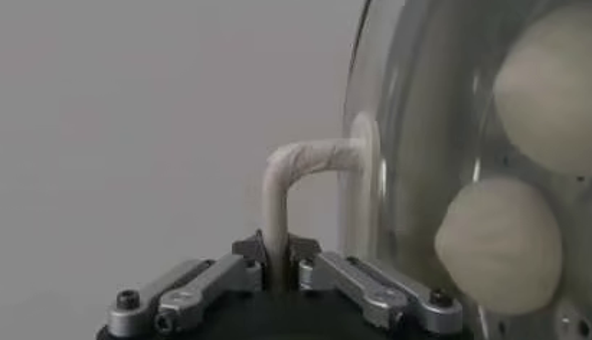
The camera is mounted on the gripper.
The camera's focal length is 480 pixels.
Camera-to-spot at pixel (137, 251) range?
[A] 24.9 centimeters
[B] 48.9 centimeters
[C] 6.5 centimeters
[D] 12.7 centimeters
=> B
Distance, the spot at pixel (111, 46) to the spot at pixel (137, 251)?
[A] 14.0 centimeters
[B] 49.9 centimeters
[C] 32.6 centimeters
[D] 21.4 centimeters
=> D
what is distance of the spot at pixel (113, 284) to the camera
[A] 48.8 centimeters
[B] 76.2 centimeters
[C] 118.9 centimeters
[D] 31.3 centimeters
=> A
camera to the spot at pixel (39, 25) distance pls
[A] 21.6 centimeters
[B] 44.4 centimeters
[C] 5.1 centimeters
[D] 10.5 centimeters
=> B
